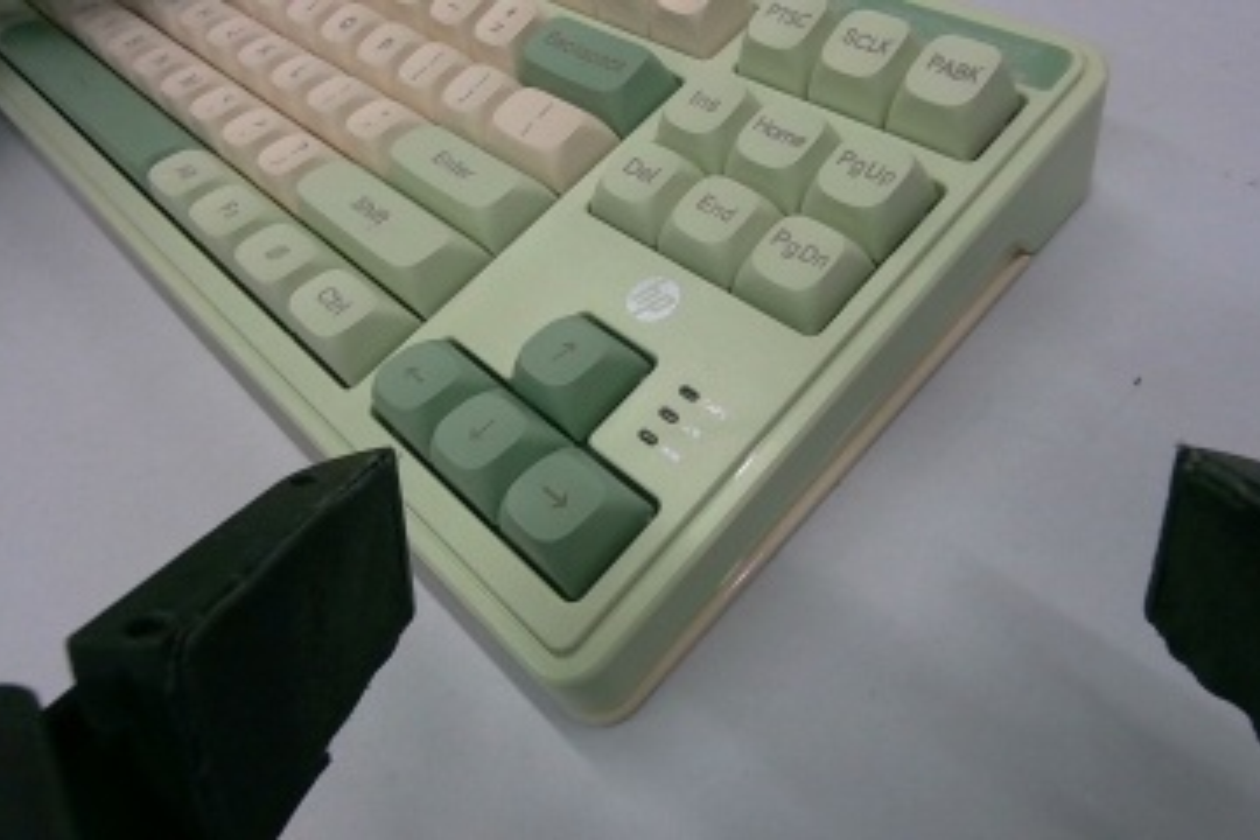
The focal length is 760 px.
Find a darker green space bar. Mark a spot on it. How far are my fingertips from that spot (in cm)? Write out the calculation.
Where the fingertips would meet: at (765, 463), depth ≈ 11.2 cm
Darker green space bar: at (117, 117), depth ≈ 19.6 cm
Ahead = object depth - fingertip depth = 19.6 - 11.2 = 8.4 cm
Right of the fingertips ≈ -16.1 cm
Down from the fingertips ≈ -8.5 cm
Distance = √(ahead² + right² + down²) = √(8.4² + (-16.1)² + (-8.5)²) = 20.1 cm
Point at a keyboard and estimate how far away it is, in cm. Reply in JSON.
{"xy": [586, 246], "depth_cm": 14.2}
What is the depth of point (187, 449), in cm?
16.4
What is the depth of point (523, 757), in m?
0.121
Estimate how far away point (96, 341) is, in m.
0.190
